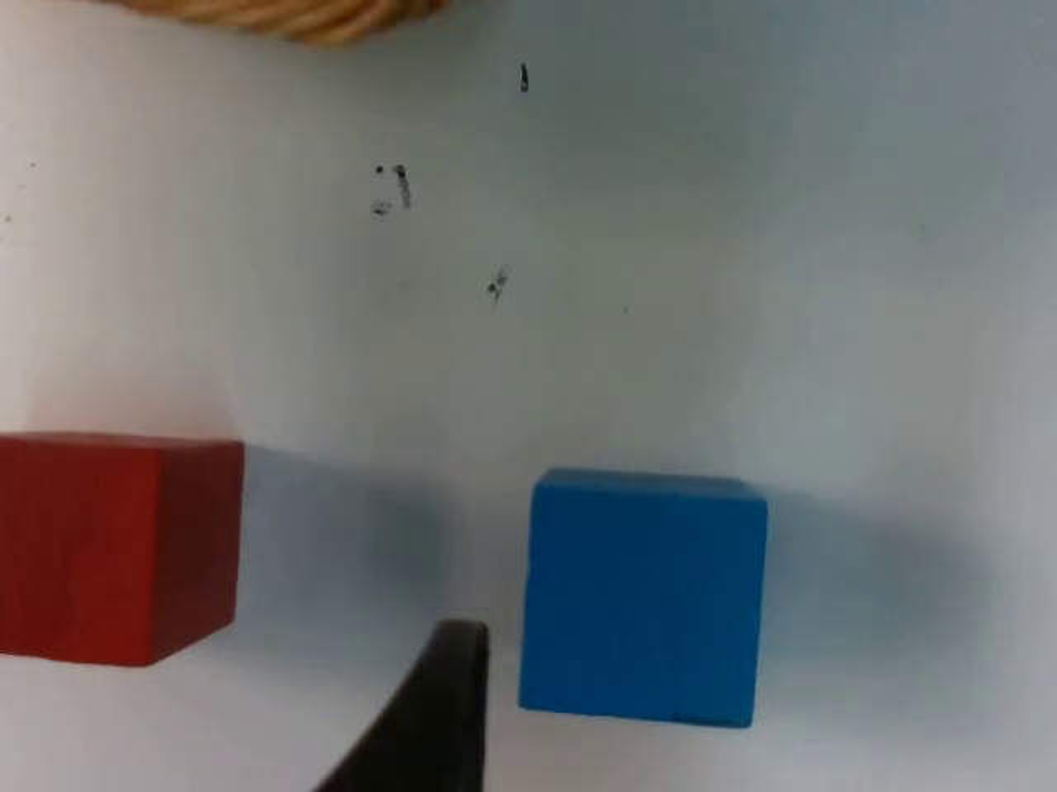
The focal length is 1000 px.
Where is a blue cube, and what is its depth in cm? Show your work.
Position in the image: (644, 598)
Endpoints: (526, 588), (761, 605)
Apparent size = sqrt((761 - 526)^2 + (605 - 588)^2) = 236 px
Physical size: about 5.0 cm
Depth = focal length * physical size / apparent size = 1000 * 5.0 / 236 = 21.2 cm
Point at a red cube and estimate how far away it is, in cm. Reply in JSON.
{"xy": [108, 545], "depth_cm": 22.7}
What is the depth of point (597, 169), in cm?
26.8
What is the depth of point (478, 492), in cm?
27.1
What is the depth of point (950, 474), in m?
0.260
